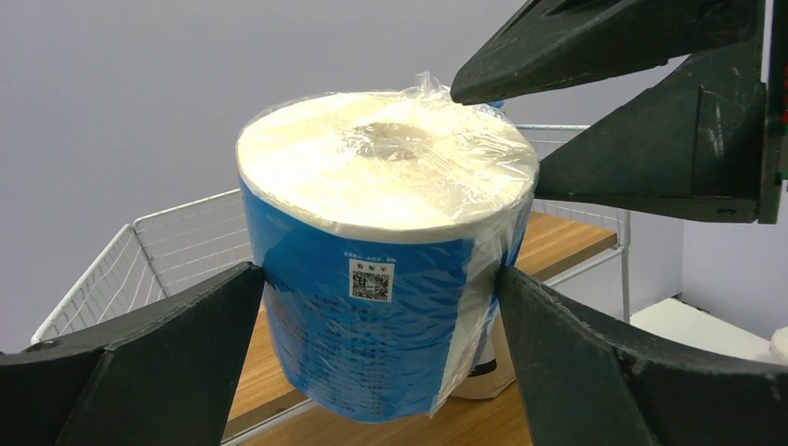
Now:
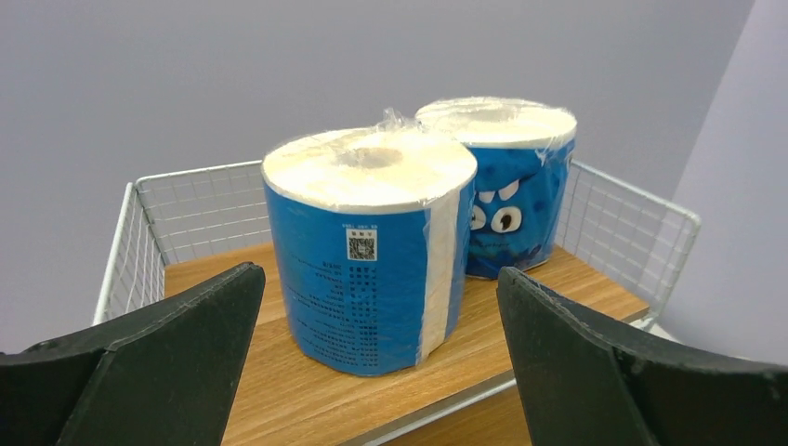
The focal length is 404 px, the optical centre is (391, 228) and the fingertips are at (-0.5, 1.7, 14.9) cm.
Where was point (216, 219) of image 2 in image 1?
[210, 249]
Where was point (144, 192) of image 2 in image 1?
[141, 231]
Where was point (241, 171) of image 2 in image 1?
[224, 200]
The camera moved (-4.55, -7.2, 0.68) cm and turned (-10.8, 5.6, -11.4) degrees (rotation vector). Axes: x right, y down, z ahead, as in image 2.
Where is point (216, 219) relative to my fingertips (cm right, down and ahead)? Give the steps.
Same point in image 1: (210, 249)
Lens distortion: small
With the camera's turn undone = (210, 249) rotated by (10.8, -5.6, 11.4) degrees = (164, 129)
Disparity in y = 129 − 219 = -90 px
Pixels from centre = 129 − 228 = -99 px
Depth = (focal length × move down − pixels from centre × move ahead) / disparity = (404 × (-7.2) − (-99) × 0.68) / (-90) = (-2908.8 − (-67.32)) / (-90) = -2841.48 / (-90) = 31.6 cm
Right of the camera = (x − centre x) × depth / focal length = (216 − 391) × 31.6 / 404 = -13.7 cm
Down from the camera = (y − centre y) × depth / focal length = (219 − 228) × 31.6 / 404 = -0.7 cm
Offset = (right, down, depth) − fingertips = (-13.7, -0.7, 31.6) − (-0.5, 1.7, 14.9) = (-13.2, -2.4, 16.7) cm
Between the fingers? no
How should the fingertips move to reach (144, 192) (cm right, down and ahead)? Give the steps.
Same point in image 1: (141, 231)
Lens distortion: small
With the camera's turn undone = (141, 231) rotated by (10.8, -5.6, 11.4) degrees = (87, 93)
Disparity in y = 93 − 192 = -99 px
Pixels from centre = 93 − 228 = -135 px
Depth = (focal length × move down − pixels from centre × move ahead) / disparity = (404 × (-7.2) − (-135) × 0.68) / (-99) = (-2908.8 − (-91.8)) / (-99) = -2817 / (-99) = 28.5 cm
Right of the camera ≈ -17.7 cm
Down from the camera ≈ -2.5 cm
Offset = (right, down, depth) − fingertips = (-17.7, -2.5, 28.5) − (-0.5, 1.7, 14.9) = (-17.2, -4.2, 13.6) cm
Between the fingers? no
